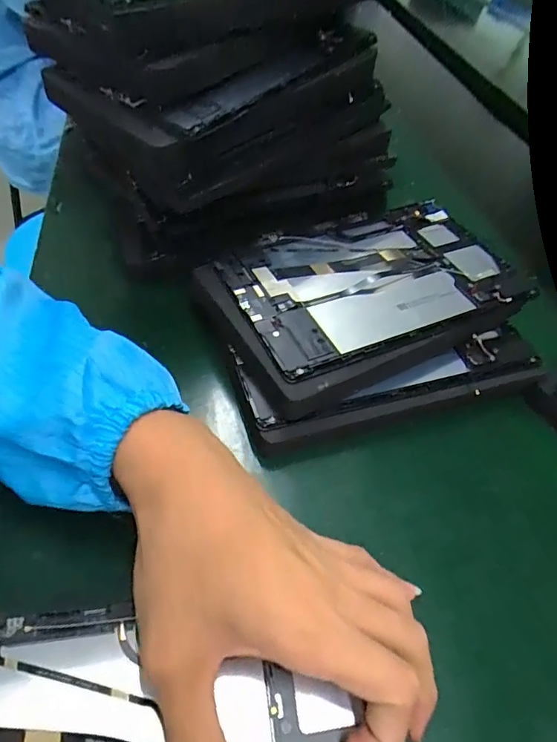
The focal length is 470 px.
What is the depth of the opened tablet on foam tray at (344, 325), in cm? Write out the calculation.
Endpoints: (235, 352), (475, 236)
Actual size: about 22.2 cm
Size in pixels = sqrt((475 - 235)^2 + (352 - 236)^2) = 267 px
Depth = focal length * actual size / size in pixels = 470 * 22.2 / 267 = 39.1 cm
